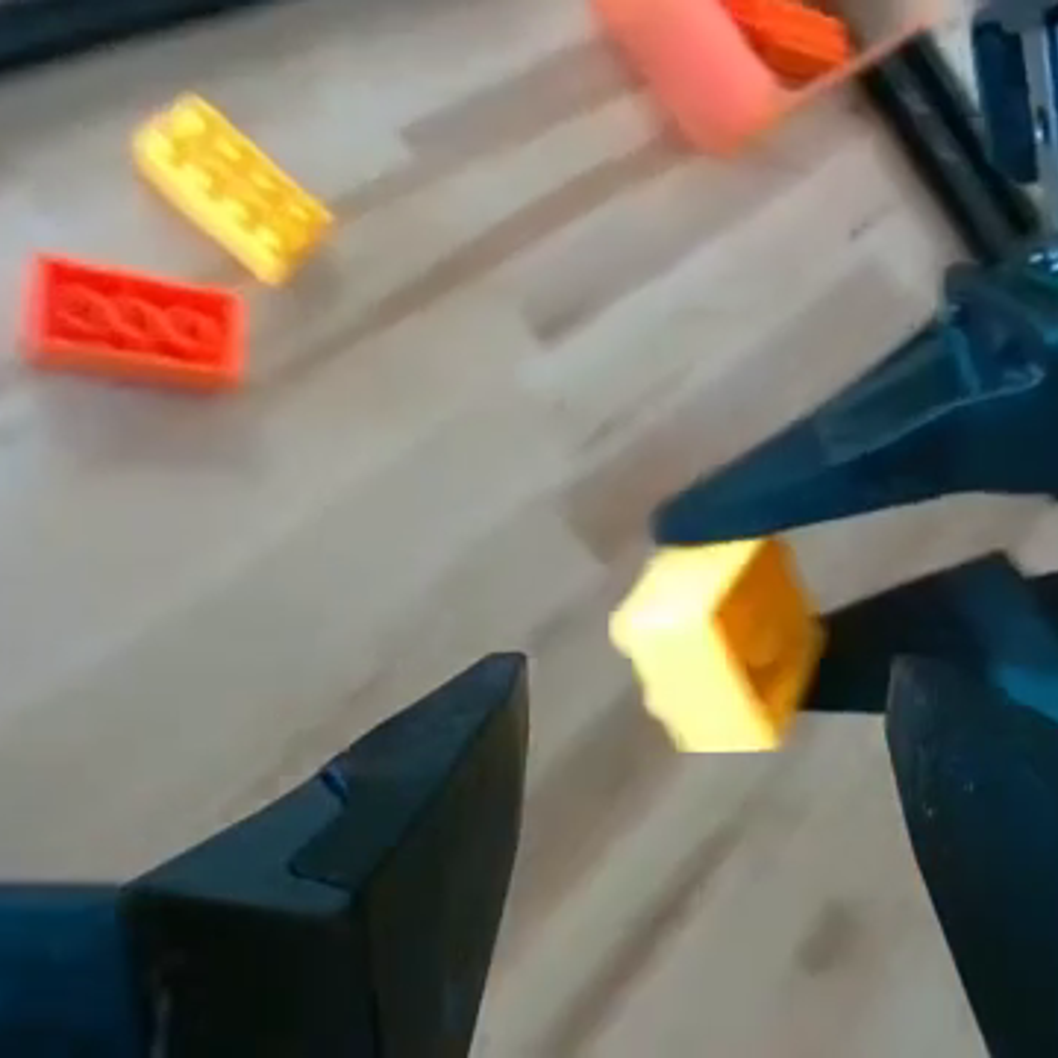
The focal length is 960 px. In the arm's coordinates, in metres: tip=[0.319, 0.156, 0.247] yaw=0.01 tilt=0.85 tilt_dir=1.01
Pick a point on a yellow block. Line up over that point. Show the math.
Yellow block: at (712, 621)
Where the gripper would land: (264, 811)
Offset right in the picture: about 0.026 m
Offset up in the picture: about 0.022 m
Picture right, in the arm's axes = (cos(yaw), sin(yaw)) = (cos(0.01), sin(0.01)) = (1.000, 0.010)
Picture up, in the arm's axes = (-sin(yaw), cos(yaw)) = (-0.010, 1.000)
Move = offset right * picture right + offset up * picture up = 0.026 * (1.000, 0.010) + 0.022 * (-0.010, 1.000) = (0.026, 0.022) m
New position = tip + move = (0.319, 0.156) + (0.026, 0.022) = (0.345, 0.178) m
Distance to move = sqrt(0.026^2 + 0.022^2) = 0.034 m
Lined up before the move (within 0.02 m)? 0.034 >= 0.02, so no
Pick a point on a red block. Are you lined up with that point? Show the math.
Red block: at (119, 324)
Where the gripper would land: (264, 811)
Offset right in the picture: about -0.071 m
Offset up in the picture: about 0.154 m
Picture right, in the arm's axes = (cos(yaw), sin(yaw)) = (cos(0.01), sin(0.01)) = (1.000, 0.010)
Picture up, in the arm's axes = (-sin(yaw), cos(yaw)) = (-0.010, 1.000)
Move = offset right * picture right + offset up * picture up = -0.071 * (1.000, 0.010) + 0.154 * (-0.010, 1.000) = (-0.073, 0.153) m
New position = tip + move = (0.319, 0.156) + (-0.073, 0.153) = (0.246, 0.309) m
Distance to move = sqrt((-0.073)^2 + 0.153^2) = 0.170 m
Lined up (within 0.02 m)? 0.170 >= 0.02, so no
